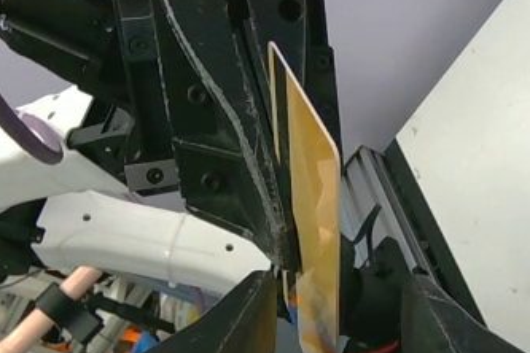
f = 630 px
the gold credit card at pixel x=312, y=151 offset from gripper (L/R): Left by 0.2 inches
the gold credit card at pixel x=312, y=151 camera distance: 5.4 inches
